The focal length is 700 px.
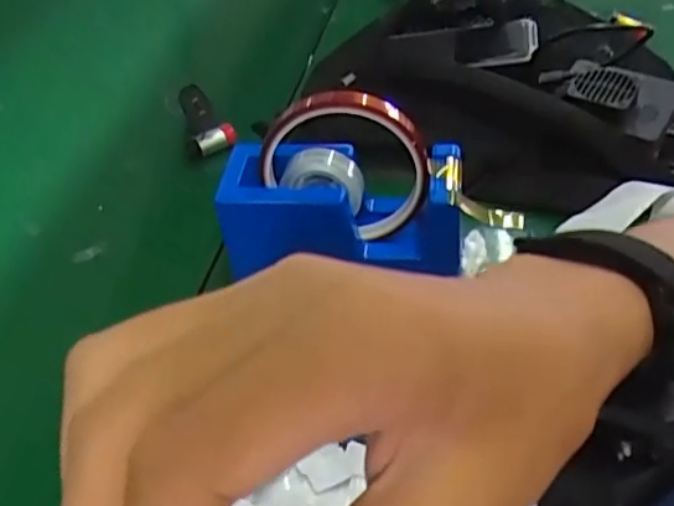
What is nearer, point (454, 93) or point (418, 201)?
point (418, 201)

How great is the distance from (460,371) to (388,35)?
421mm

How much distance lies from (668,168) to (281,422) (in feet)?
1.393

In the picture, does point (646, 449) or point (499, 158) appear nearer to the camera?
point (646, 449)

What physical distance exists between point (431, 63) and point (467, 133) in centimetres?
5.6

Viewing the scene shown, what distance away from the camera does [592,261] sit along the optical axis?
20.7 cm

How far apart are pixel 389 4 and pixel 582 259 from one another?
1.919 ft

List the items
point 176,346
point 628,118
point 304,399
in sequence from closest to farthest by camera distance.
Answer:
point 304,399 < point 176,346 < point 628,118

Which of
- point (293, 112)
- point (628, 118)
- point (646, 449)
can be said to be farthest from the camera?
point (628, 118)

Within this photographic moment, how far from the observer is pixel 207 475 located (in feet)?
0.376

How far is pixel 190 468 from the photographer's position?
0.114m

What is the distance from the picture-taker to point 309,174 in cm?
37.2

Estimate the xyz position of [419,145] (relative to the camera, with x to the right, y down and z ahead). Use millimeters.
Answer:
(42, -54, 350)

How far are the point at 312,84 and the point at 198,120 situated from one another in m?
0.087

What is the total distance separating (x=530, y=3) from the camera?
0.569 meters

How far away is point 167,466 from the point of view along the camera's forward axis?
0.115m

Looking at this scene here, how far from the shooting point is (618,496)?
0.205 m

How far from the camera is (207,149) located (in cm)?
50.9

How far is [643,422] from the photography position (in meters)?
0.199

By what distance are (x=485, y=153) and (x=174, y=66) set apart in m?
0.995

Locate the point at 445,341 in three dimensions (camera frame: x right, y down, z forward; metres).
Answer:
(0.021, 0.017, 0.135)

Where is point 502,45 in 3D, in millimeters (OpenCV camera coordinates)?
(124, -156, 521)

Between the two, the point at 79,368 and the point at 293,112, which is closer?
the point at 79,368
